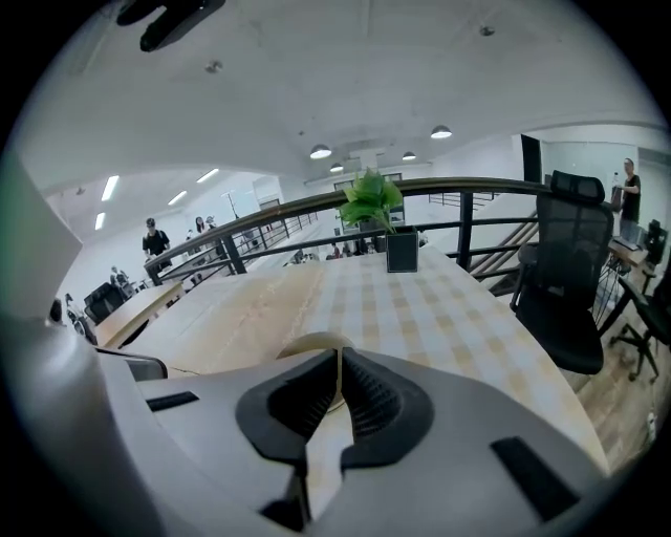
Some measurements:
Query: how about the railing at x=261, y=215, is it farther than 1000 millimeters from the camera
Result: No.
Query: Is distance camera to the potted plant at x=403, y=253 smaller than 300 millimeters?
Result: No.
Query: Give me the depth of the spot at x=211, y=302.
Result: About 497 millimeters.
